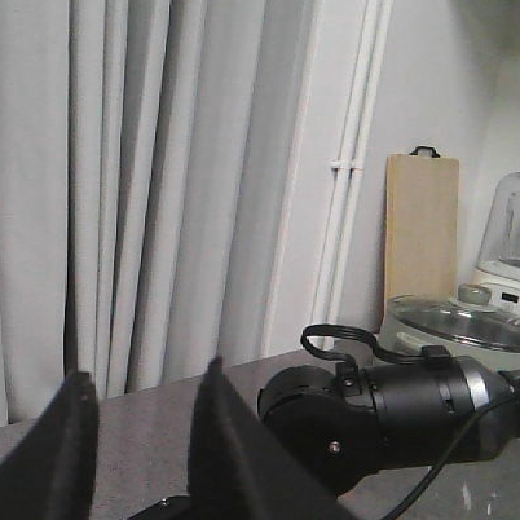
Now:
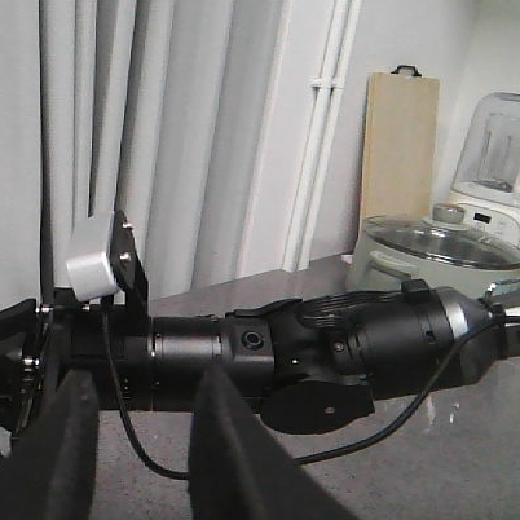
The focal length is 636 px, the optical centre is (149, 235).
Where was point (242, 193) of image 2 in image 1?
[264, 273]
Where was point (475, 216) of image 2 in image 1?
[502, 296]
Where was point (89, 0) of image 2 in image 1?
[115, 94]
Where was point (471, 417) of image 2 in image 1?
[509, 509]
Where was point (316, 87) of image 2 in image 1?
[335, 168]
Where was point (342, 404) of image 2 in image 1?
moved
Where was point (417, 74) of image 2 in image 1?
[436, 155]
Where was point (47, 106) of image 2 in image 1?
[73, 192]
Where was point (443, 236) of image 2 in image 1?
[469, 316]
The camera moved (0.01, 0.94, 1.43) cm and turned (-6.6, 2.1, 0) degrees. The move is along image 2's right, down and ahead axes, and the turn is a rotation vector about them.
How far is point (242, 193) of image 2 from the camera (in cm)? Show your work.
Match in image 1: (264, 273)
Lens distortion: small
With the camera's turn undone = (264, 273) rotated by (6.6, -2.1, 0) degrees = (240, 200)
Parallax in y = 200 - 193 = 7 px, too small to triangulate
Depth by eye ≈ 108.2 cm
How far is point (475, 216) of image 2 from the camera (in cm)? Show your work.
Match in image 1: (502, 296)
Lens distortion: small
With the camera's turn undone = (502, 296) rotated by (6.6, -2.1, 0) degrees = (471, 222)
Parallax in y = 222 - 216 = 6 px, too small to triangulate
Depth by eye ≈ 126.7 cm
